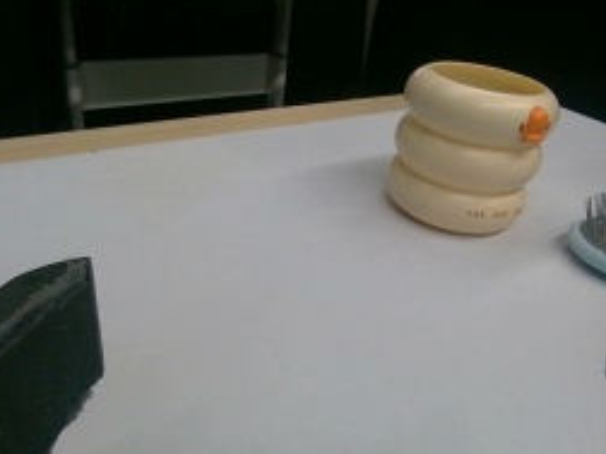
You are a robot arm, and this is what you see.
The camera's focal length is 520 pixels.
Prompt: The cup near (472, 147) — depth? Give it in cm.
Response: 33.0

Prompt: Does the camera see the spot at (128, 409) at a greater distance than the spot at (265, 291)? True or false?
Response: False.

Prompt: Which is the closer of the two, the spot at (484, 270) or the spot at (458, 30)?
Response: spot at (484, 270)

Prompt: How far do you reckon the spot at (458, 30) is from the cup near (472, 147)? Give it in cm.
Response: 136.4

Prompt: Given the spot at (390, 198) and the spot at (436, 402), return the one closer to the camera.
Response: spot at (436, 402)

